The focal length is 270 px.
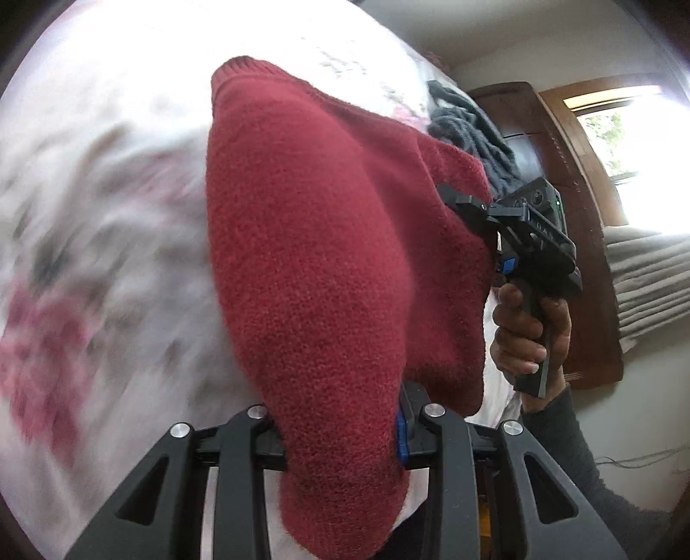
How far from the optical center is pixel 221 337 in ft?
0.60

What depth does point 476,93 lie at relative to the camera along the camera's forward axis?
1.17 meters

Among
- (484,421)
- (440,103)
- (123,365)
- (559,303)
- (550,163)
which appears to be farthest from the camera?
(550,163)

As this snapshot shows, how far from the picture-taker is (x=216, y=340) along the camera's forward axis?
18.0cm

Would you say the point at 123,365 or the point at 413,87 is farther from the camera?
the point at 413,87

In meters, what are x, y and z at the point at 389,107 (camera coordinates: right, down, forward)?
(0.108, -0.449, 0.518)

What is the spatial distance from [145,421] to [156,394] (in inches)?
0.90

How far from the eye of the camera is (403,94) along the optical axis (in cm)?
60.6

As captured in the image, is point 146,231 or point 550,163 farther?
point 550,163

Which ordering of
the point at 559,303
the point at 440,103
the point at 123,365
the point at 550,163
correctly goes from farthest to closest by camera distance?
the point at 550,163 → the point at 440,103 → the point at 559,303 → the point at 123,365

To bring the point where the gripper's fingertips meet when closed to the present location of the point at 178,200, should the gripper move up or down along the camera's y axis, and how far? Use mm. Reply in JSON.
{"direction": "up", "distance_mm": 110}

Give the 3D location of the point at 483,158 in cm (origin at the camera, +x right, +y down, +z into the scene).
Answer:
(48.9, -47.5, 75.3)

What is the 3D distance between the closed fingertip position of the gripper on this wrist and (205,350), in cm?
11.0

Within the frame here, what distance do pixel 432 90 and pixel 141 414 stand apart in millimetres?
1210

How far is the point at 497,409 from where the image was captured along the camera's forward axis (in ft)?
2.04

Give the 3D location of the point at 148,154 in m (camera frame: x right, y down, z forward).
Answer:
(-0.166, -0.118, 0.155)

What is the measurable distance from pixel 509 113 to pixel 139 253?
1.78 meters

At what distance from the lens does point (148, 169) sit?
154 mm

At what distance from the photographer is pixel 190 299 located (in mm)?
171

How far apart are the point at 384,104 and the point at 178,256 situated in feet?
1.90

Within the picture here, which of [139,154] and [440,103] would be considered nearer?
[139,154]

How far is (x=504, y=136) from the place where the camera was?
1.08m

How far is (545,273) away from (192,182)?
0.32 metres

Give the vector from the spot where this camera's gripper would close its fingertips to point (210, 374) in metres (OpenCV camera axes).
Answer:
(-0.099, 0.025, 0.040)

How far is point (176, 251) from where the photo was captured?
16.9 cm

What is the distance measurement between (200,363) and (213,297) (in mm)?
51

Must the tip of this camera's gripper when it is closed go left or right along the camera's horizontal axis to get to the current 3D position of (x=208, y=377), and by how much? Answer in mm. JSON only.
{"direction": "left", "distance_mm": 100}
